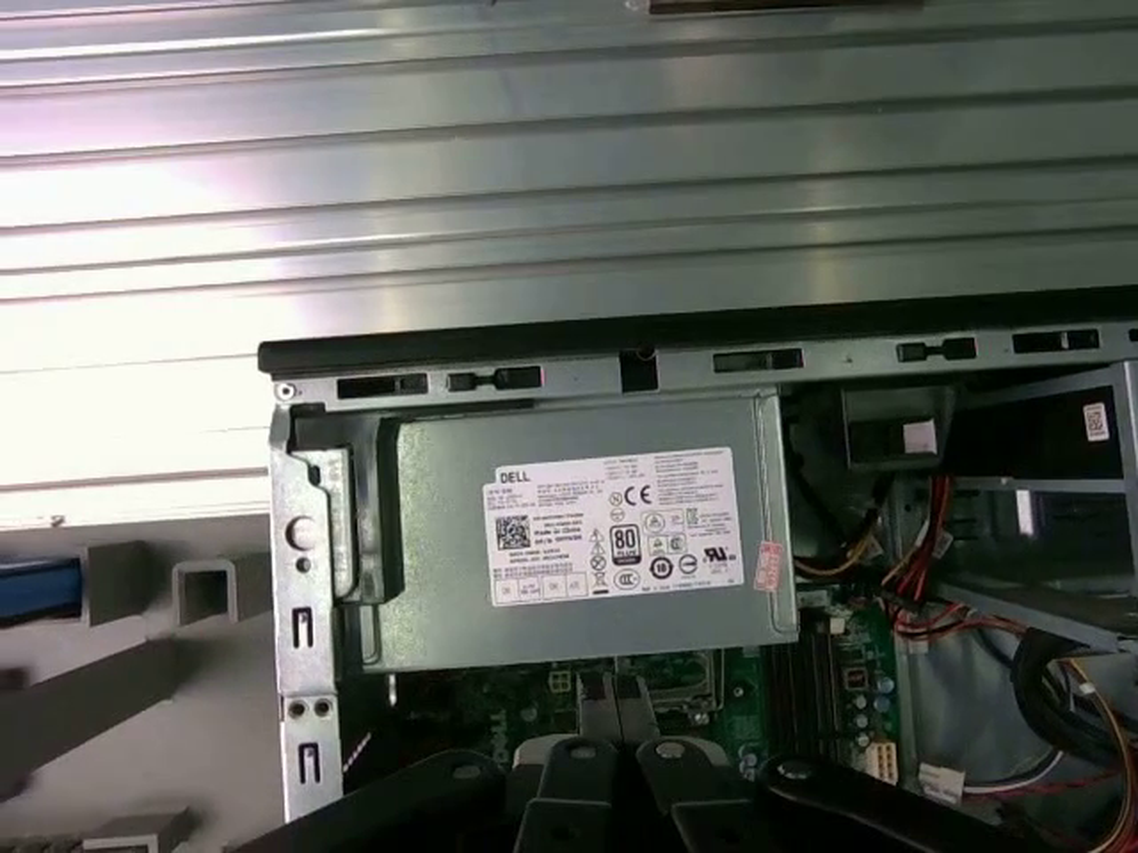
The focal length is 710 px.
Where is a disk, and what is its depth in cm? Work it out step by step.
Position in the image: (36, 592)
Edges: (37, 561), (44, 620)
Span in pixels = √((44 − 37)² + (620 − 561)²) = 59 px
True span ≈ 2.6 cm
Depth = focal length × true span ÷ span in pixels = 710 × 2.6 ÷ 59 = 31.3 cm
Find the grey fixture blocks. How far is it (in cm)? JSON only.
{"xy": [121, 581], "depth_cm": 34.8}
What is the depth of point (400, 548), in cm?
21.5
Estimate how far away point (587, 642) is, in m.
0.215
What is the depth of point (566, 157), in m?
0.387
